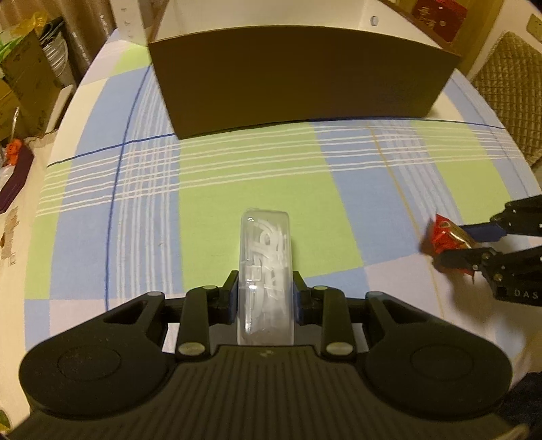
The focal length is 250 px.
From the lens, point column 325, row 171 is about 9.5 inches away.
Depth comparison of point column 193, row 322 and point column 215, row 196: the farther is point column 215, row 196.
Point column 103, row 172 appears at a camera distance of 9.2 inches.
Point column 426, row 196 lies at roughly 9.2 inches from the camera.
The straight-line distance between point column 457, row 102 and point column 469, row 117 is 1.5 inches.
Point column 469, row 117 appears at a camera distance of 12.3 inches.
